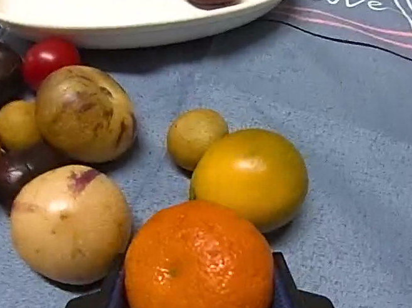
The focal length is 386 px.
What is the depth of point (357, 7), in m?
0.271
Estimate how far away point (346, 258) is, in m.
0.134
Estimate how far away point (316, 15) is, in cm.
25.9
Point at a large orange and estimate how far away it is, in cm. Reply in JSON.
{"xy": [198, 275], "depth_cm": 9.3}
